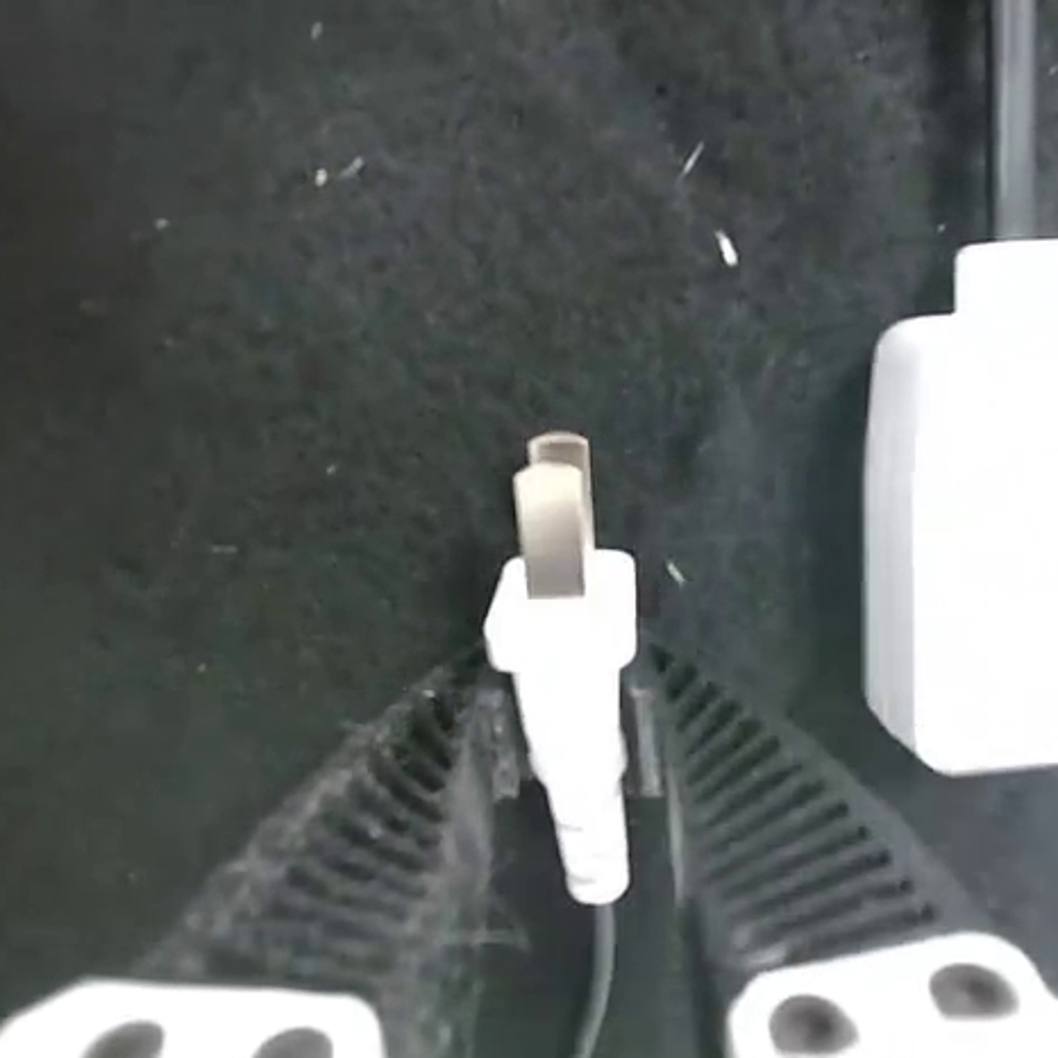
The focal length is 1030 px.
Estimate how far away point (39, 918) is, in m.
0.119
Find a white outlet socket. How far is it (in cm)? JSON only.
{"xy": [1025, 543], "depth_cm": 10.8}
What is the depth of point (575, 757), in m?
0.112
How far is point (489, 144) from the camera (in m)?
0.111
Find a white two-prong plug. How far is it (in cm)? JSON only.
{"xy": [559, 616], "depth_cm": 10.9}
